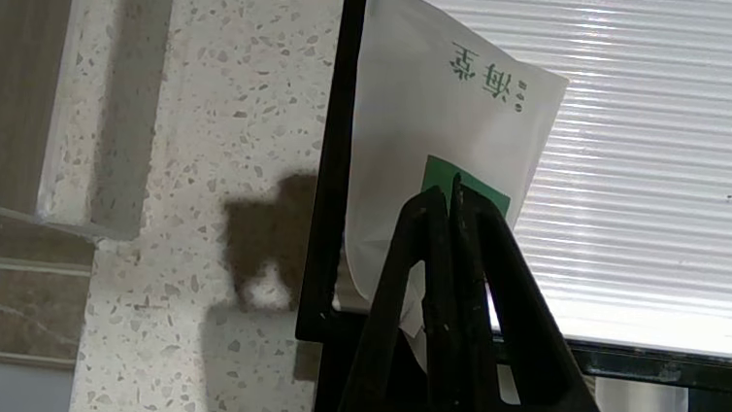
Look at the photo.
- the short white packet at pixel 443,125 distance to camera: 14.2 centimeters
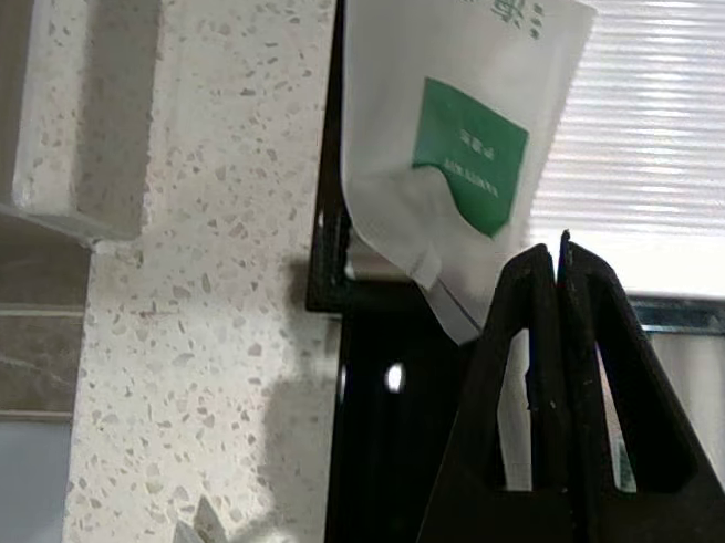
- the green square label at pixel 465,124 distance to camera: 14.1 centimeters
